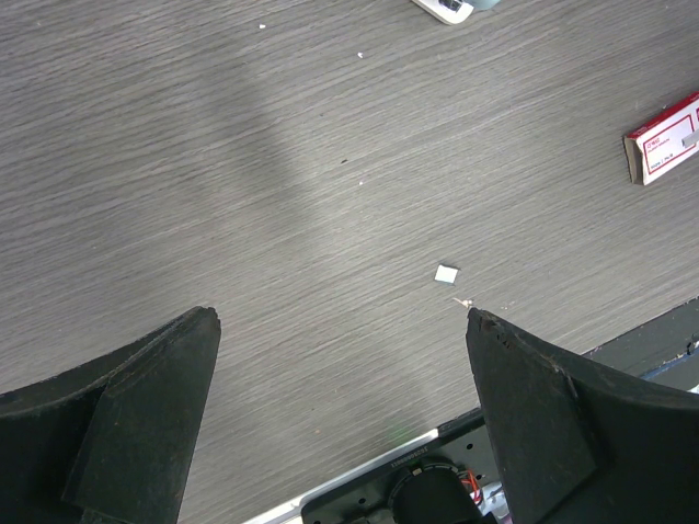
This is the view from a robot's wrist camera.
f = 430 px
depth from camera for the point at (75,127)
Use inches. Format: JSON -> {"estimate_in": 9}
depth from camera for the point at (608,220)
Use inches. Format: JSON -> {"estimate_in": 13}
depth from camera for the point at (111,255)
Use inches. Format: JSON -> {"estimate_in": 10}
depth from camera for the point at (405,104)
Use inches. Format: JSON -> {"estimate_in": 10}
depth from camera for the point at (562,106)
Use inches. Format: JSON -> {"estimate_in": 11}
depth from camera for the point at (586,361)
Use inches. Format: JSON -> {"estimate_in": 4}
